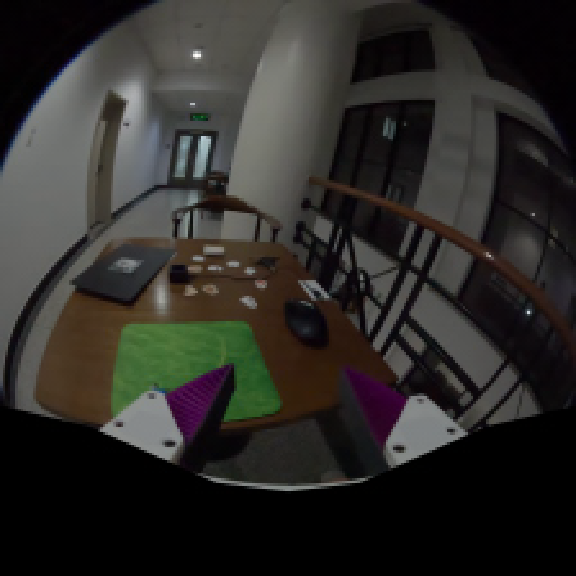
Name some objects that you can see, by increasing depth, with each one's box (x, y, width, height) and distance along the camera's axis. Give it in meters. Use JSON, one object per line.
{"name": "green mat", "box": [111, 321, 169, 101], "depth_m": 0.315}
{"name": "black computer mouse", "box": [285, 298, 44, 49], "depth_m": 0.426}
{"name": "black laptop", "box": [72, 244, 103, 59], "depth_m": 0.440}
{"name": "small black box", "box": [170, 265, 20, 18], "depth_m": 0.499}
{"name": "small white paper piece", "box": [298, 280, 34, 21], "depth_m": 0.621}
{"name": "wooden chair", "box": [172, 195, 111, 47], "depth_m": 1.363}

